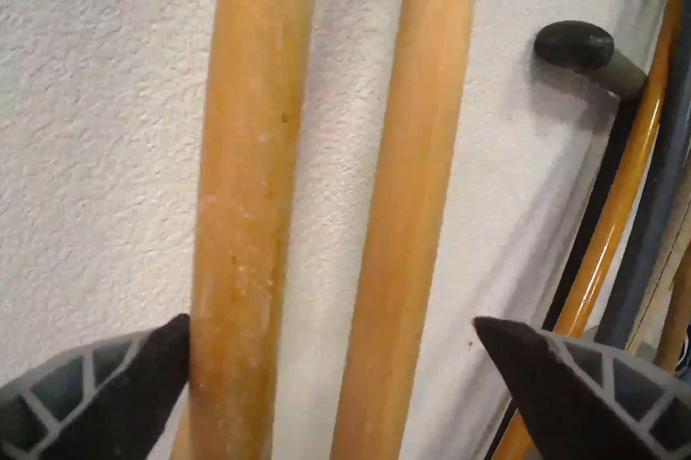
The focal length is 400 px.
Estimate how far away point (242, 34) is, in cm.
8.0
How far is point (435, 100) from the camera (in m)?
0.147
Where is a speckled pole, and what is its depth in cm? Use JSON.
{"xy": [244, 212], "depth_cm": 8.4}
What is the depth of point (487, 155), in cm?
31.9
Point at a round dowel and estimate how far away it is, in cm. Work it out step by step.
Position in the image: (395, 212)
Endpoints: (368, 216), (441, 227)
Apparent size = sqrt((441 - 368)^2 + (227 - 216)^2) = 74 px
True size ≈ 2.9 cm
Distance = focal length * true size / apparent size = 400 * 2.9 / 74 = 15.7 cm
